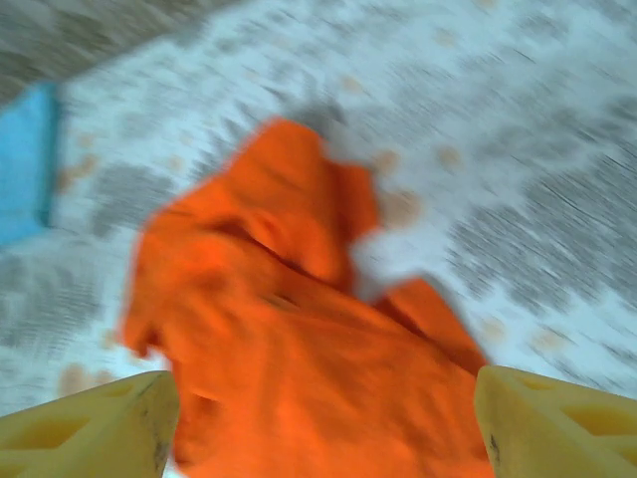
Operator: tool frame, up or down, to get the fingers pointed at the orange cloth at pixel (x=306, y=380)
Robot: Down
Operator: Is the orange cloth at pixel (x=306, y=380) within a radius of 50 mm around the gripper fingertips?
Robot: No
